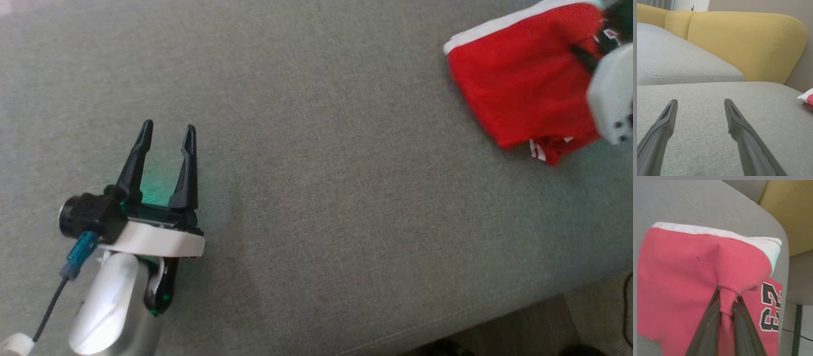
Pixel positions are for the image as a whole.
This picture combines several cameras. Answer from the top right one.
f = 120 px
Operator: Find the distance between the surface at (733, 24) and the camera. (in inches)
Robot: 33.6
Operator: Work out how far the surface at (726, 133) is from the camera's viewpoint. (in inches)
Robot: 6.9
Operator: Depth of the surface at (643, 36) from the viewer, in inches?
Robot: 32.5
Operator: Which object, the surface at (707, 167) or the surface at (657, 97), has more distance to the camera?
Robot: surface at (657, 97)
